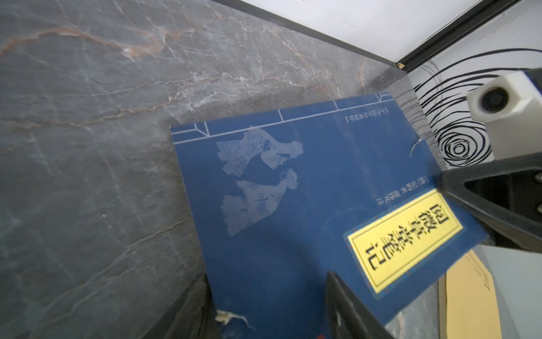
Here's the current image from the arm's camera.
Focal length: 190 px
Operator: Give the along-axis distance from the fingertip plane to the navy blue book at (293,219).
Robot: 2.2 cm.
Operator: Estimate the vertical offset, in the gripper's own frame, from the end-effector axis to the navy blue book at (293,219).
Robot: Up: 1.6 cm.
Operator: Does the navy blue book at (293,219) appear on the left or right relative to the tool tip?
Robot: Right.
